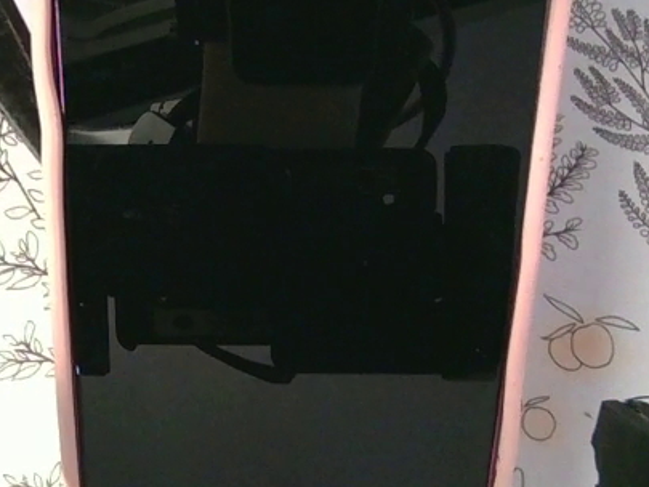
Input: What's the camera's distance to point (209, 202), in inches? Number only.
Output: 4.1
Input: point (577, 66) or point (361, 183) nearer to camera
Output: point (361, 183)
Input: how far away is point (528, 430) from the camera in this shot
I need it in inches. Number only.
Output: 5.9
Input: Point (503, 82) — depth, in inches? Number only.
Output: 4.0
